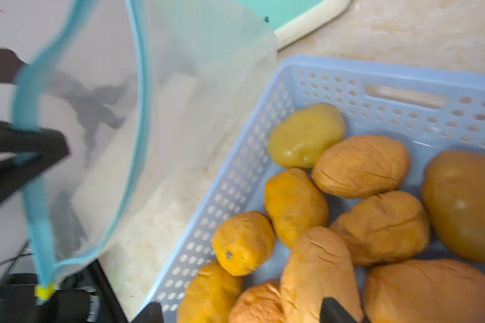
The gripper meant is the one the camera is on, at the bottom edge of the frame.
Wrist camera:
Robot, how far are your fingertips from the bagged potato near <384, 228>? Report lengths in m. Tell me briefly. About 0.151 m.
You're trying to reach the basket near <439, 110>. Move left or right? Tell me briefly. Right, no doubt.
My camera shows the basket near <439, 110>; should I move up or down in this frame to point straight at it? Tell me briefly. Up, in its own frame.
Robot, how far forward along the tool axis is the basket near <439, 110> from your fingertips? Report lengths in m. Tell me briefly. The basket near <439, 110>: 0.146 m.
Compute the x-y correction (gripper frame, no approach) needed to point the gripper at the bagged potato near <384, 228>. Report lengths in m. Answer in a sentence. It's 0.117 m right and 0.025 m down.
